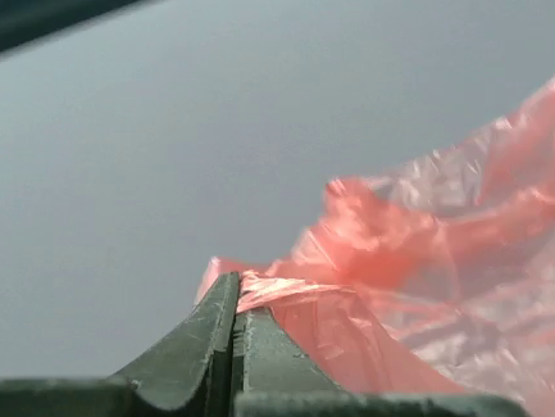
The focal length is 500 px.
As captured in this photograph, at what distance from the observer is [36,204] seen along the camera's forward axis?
0.432 meters

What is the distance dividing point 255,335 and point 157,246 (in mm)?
337

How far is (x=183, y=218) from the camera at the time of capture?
16.88 inches

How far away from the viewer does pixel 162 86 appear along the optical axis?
1.520ft

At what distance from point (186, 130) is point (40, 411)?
43.3cm

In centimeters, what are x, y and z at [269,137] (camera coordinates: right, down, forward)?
(-0.7, -6.3, 45.0)

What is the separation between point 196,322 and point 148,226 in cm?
33.3

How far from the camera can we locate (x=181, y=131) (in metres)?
0.451

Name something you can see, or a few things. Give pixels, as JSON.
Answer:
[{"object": "bag", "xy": [464, 282]}]

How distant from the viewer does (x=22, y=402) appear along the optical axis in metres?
0.033

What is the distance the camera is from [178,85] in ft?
1.522

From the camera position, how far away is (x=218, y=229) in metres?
0.426

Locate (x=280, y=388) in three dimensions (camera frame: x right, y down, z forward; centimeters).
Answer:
(0.0, 2.7, 7.5)

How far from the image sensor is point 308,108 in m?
0.459

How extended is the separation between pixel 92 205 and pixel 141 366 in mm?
376
